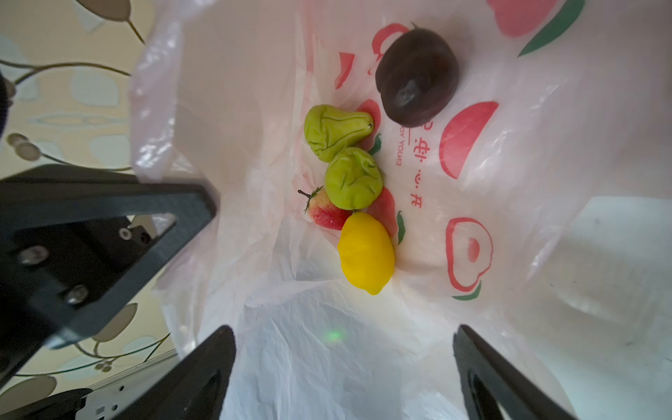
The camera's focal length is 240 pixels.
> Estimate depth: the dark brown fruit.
0.169 m
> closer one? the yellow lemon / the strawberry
the yellow lemon
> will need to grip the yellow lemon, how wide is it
0.067 m
